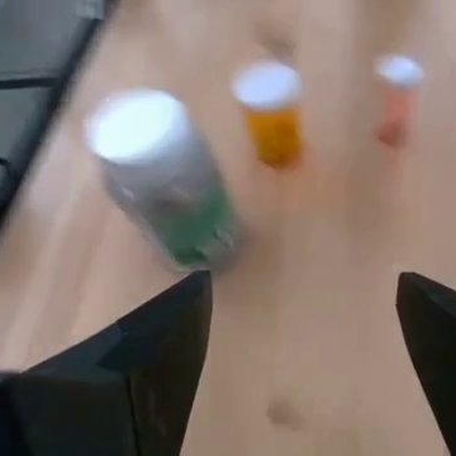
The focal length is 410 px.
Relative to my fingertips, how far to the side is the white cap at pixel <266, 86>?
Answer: My estimate is 1.3 cm left.
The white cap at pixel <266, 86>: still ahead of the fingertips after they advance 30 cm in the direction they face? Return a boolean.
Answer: False
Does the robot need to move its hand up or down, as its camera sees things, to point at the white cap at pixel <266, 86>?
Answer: Should be up.
